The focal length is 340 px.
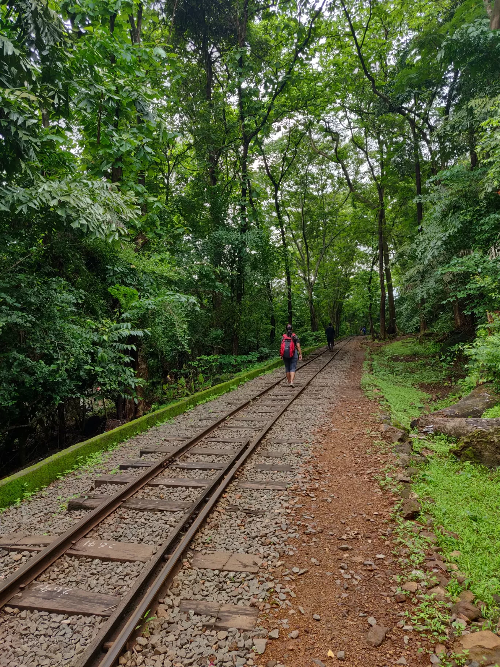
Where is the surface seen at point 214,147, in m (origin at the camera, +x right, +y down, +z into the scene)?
(-1.60, -8.47, 15.66)

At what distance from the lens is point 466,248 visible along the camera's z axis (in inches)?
411

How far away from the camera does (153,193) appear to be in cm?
1277

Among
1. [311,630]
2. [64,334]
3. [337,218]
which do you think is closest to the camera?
[311,630]

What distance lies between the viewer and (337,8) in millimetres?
13039

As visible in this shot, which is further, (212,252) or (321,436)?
(212,252)

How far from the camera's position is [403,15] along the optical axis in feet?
43.7

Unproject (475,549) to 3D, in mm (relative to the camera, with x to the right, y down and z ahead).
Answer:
(2126, 2040, 3250)

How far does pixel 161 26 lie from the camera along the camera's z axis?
1451cm

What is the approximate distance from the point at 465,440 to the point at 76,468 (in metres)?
6.27

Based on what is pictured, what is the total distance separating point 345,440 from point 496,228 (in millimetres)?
7353

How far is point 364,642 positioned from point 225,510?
6.85 feet

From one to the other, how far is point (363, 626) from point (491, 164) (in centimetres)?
1122

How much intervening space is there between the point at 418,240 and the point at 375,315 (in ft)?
105

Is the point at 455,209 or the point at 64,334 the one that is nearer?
the point at 64,334

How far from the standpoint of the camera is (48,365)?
6.49m

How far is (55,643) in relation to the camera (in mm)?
2490

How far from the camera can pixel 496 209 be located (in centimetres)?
937

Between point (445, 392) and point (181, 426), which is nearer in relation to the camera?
point (181, 426)

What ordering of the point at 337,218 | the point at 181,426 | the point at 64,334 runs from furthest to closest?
the point at 337,218 > the point at 181,426 > the point at 64,334

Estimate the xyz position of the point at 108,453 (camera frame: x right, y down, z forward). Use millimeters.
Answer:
(-2640, 2225, 6402)

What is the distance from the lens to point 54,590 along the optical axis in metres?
2.98

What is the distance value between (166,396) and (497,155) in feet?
34.3
